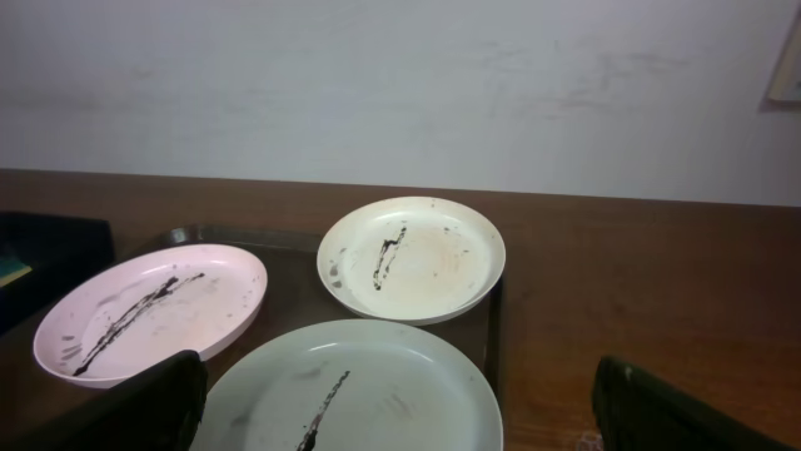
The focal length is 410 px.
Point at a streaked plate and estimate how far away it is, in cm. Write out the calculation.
Position in the image: (359, 383)
Endpoints: (215, 385), (487, 385)
Apparent size = 487 - 215 = 272 px
Actual size ≈ 19.1 cm
Distance = focal length * actual size / apparent size = 410 * 19.1 / 272 = 28.8 cm
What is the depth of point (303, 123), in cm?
63.4
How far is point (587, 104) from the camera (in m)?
0.546
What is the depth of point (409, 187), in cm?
64.6
